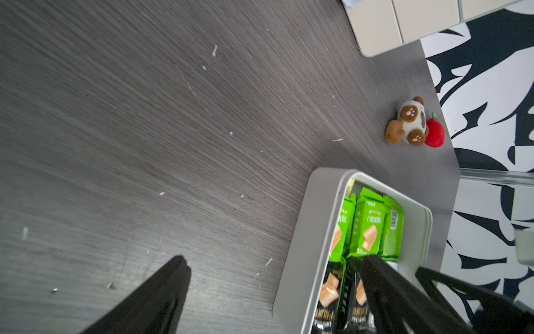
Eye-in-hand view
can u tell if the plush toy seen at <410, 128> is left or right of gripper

Right, no doubt.

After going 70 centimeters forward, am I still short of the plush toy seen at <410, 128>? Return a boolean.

False

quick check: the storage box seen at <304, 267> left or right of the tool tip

The storage box? right.

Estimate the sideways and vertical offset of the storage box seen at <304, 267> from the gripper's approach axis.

You'd move 3.7 centimeters to the right and 9.0 centimeters down.

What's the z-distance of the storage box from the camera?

19.3 centimeters, roughly.

